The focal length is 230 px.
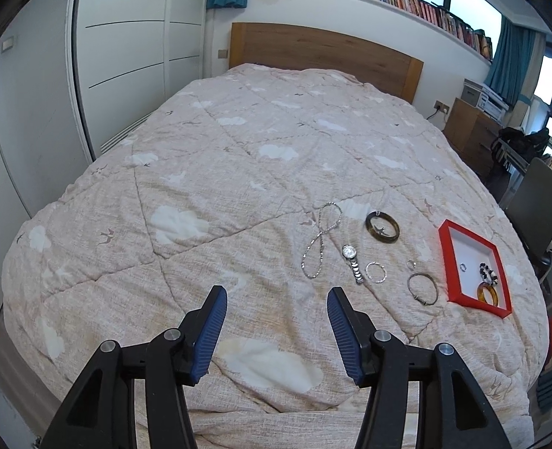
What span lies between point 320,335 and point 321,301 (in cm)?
5.1

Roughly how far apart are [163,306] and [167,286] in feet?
0.103

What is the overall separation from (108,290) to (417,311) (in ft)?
1.589

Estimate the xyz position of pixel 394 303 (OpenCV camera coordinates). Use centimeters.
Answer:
(18.6, 12.2, 30.6)

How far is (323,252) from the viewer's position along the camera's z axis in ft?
1.185

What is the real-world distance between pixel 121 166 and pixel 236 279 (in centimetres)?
42.7

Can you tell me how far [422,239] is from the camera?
0.405 metres

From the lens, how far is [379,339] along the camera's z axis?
7.0 centimetres

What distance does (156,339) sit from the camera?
0.067 metres

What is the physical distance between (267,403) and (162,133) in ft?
2.385

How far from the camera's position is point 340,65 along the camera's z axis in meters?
1.405

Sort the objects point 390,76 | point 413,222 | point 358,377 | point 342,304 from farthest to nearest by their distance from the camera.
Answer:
point 390,76
point 413,222
point 342,304
point 358,377

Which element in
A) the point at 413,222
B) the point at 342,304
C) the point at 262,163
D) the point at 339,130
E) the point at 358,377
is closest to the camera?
the point at 358,377

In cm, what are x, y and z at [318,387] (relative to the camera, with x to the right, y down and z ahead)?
(5.2, 19.5, 21.9)

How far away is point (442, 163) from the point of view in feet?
2.521

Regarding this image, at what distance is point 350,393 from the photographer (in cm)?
21.5

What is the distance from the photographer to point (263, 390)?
0.699 feet

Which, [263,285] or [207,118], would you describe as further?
[207,118]

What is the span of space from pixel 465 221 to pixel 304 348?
1.881 feet

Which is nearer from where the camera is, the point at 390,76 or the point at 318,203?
the point at 318,203

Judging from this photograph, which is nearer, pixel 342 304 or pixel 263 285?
pixel 342 304

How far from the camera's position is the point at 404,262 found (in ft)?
1.194

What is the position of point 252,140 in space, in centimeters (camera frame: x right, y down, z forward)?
(-6.5, -23.8, 61.0)
